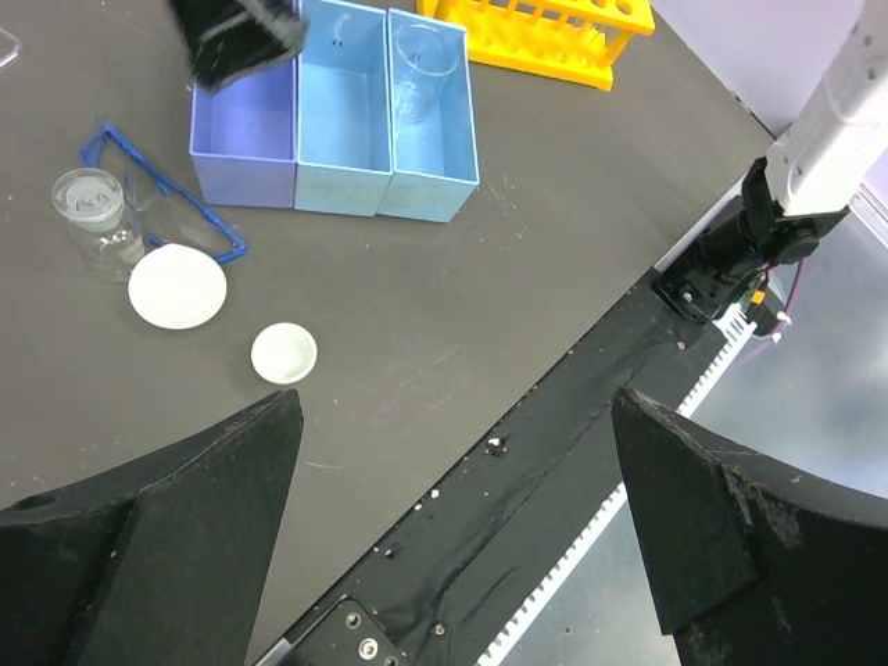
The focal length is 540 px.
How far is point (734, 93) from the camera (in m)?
0.77
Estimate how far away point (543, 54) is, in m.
0.61
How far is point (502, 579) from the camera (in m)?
0.42
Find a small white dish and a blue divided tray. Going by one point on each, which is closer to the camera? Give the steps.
Small white dish: at (285, 347), depth ≈ 40.3 cm
Blue divided tray: at (343, 131), depth ≈ 50.8 cm
Compare the depths: 40.3 < 50.8
Answer: small white dish
